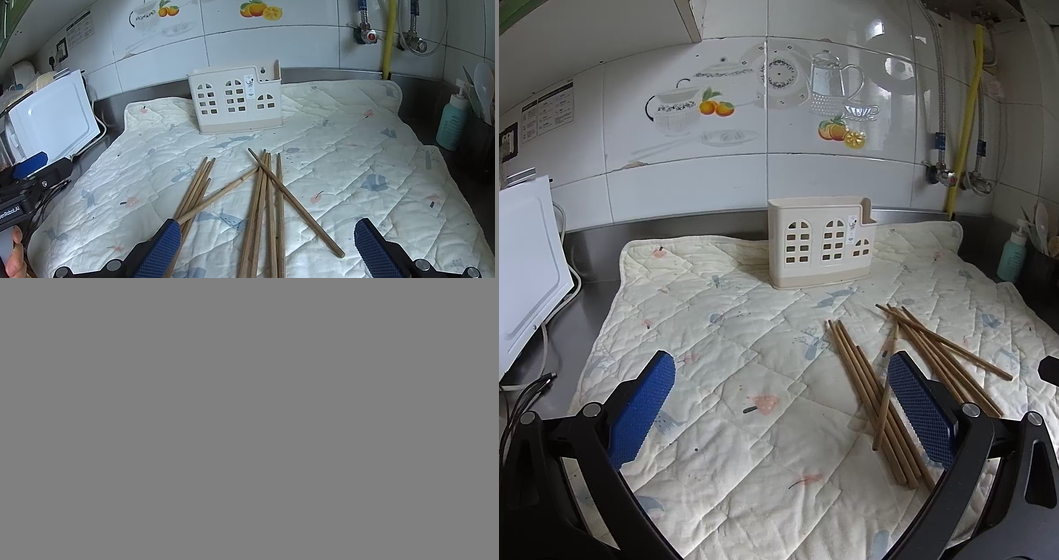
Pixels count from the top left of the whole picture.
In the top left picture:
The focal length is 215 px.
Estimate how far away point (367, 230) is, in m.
0.09
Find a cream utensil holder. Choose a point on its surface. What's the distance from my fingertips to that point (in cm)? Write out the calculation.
Where the fingertips would meet: at (267, 219), depth ≈ 12.9 cm
Cream utensil holder: at (237, 103), depth ≈ 43.5 cm
Ahead = object depth - fingertip depth = 43.5 - 12.9 = 30.6 cm
Right of the fingertips ≈ -6.1 cm
Down from the fingertips ≈ -15.7 cm
Distance = √(ahead² + right² + down²) = √(30.6² + (-6.1)² + (-15.7)²) = 34.9 cm
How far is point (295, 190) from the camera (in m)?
0.30
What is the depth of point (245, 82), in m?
0.41
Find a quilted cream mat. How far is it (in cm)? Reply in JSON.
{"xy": [371, 167], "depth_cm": 32.2}
